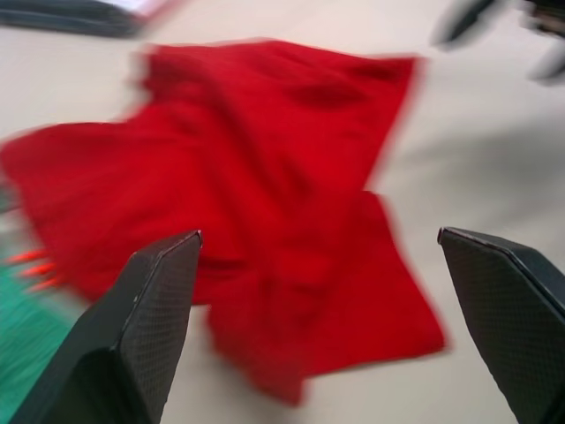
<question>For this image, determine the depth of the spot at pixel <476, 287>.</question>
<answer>about 8.2 cm</answer>
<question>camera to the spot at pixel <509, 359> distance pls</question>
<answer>about 7.0 cm</answer>
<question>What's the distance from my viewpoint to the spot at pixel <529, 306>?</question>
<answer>about 6.4 cm</answer>
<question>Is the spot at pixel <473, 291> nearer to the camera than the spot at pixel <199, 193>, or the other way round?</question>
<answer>the spot at pixel <473, 291></answer>
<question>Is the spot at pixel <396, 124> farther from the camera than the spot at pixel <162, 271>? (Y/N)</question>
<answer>Y</answer>
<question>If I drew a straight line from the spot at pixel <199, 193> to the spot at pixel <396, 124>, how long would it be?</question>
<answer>about 20.1 cm</answer>
